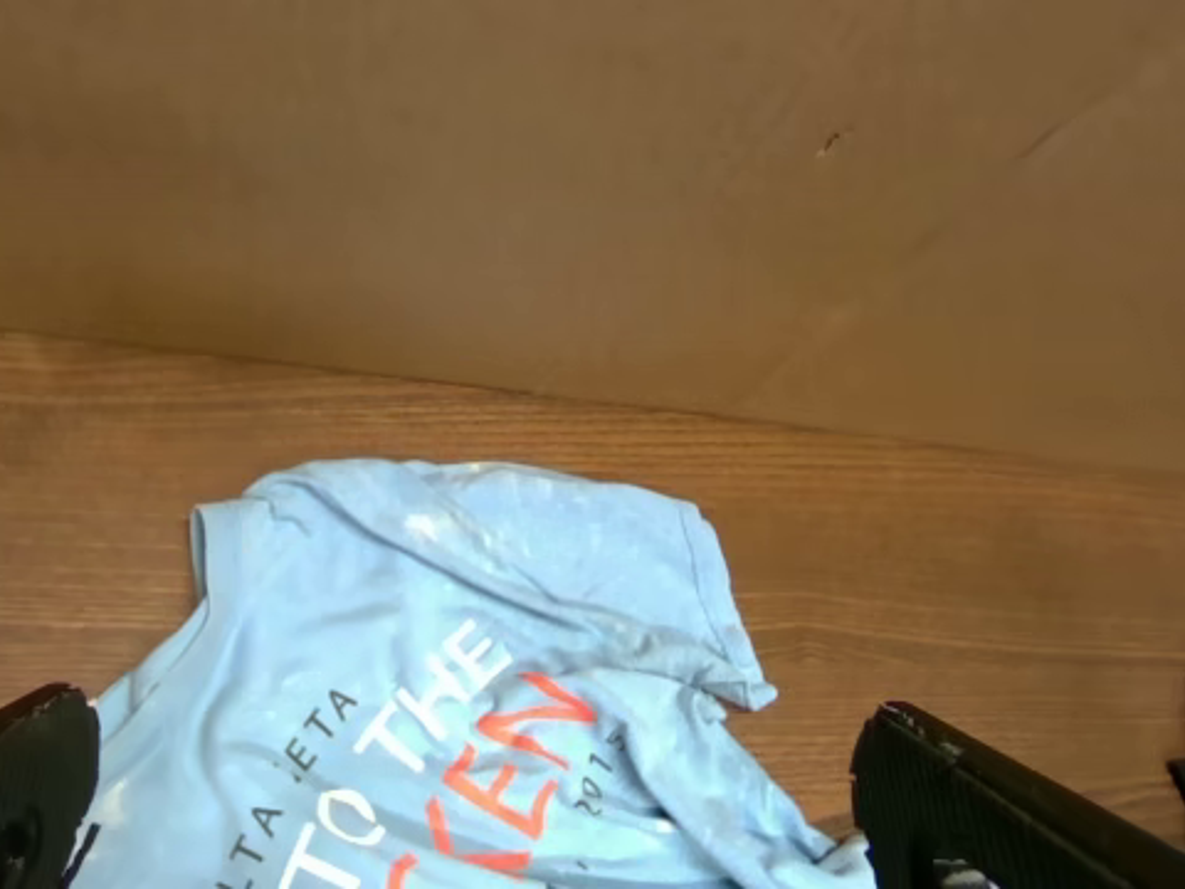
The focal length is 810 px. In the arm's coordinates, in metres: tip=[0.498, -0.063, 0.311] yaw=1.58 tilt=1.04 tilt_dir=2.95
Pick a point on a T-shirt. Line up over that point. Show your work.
T-shirt: pixel (420, 714)
Going straight down, the gripper lands at: (244, 879)
Error right in the image ≈ 0.076 m
Error up in the image ≈ 0.076 m
Image right, in the arm's axes = (cos(yaw), sin(yaw)) = (cos(1.58), sin(1.58)) = (-0.009, 1.000)
Image up, in the arm's axes = (-sin(yaw), cos(yaw)) = (-1.000, -0.009)
Move = error right × image right + error up × image up = 0.076 × (-0.009, 1.000) + 0.076 × (-1.000, -0.009) = (-0.077, 0.075) m
Target = tip + move = (0.498, -0.063) + (-0.077, 0.075) = (0.421, 0.012) m
Distance to move = √((-0.077)² + 0.075²) = 0.107 m
Lined up before the move (within 0.02 m)? 0.107 ≥ 0.02, so no
